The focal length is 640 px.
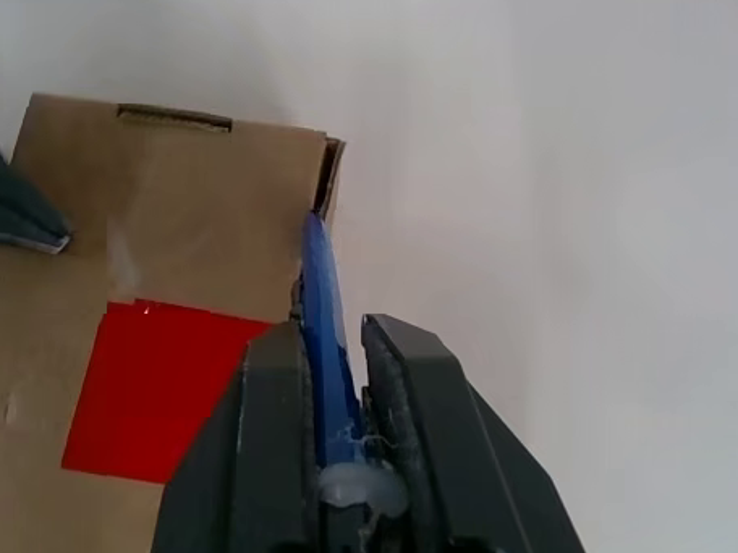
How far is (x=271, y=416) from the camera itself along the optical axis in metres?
0.067

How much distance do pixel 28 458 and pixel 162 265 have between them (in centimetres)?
4.9

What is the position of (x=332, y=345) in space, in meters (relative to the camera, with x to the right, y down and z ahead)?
(-0.005, 0.009, 0.085)

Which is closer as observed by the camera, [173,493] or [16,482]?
[173,493]

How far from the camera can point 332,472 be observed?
0.064 meters

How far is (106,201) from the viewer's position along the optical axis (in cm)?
14.2

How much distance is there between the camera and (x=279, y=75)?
236 millimetres

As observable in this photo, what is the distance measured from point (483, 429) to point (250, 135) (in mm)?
99

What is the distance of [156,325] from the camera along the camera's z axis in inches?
5.23

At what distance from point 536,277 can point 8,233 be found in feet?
0.511

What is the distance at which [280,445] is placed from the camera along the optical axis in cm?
6.3

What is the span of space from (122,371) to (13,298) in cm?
3.2

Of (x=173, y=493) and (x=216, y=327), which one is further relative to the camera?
(x=216, y=327)

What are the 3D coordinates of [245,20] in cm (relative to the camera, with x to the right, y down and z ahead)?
(-4.8, -9.9, 24.5)

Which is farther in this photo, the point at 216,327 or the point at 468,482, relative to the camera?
the point at 216,327

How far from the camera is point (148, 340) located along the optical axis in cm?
13.2

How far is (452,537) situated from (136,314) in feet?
0.320

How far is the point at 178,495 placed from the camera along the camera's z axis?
60 mm

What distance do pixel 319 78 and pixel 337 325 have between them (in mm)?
166

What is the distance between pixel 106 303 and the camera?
0.134 meters

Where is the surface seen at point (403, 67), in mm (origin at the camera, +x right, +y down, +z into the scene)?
(13, -77, 239)
